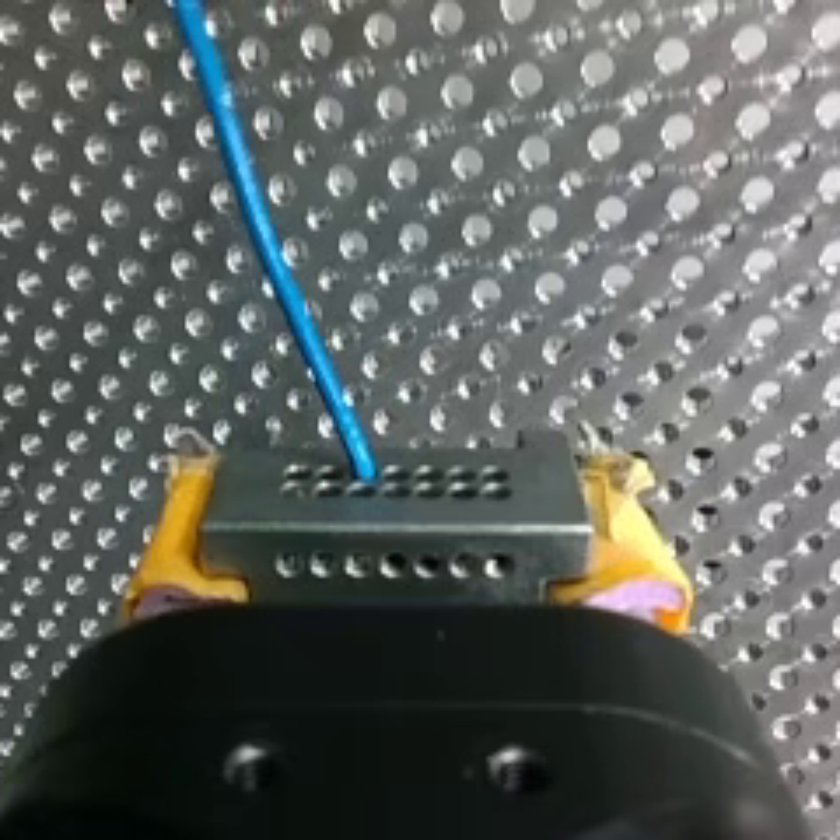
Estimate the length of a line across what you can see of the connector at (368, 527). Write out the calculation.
Physical span ≈ 4.1 cm
Opposite edges: (194, 536), (585, 516)
Apparent span = √((585 − 194)² + (536 − 516)²) = 392 px
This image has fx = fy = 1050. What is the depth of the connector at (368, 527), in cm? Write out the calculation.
Distance = focal length × physical span / apparent span = 1050 × 4.1 / 392 = 11.0 cm
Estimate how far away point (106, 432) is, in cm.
38.6
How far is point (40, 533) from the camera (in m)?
0.414
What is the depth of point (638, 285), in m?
0.313
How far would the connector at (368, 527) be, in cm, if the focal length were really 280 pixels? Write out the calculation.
Distance = focal length × physical span / apparent span = 280 × 4.1 / 392 = 2.9 cm
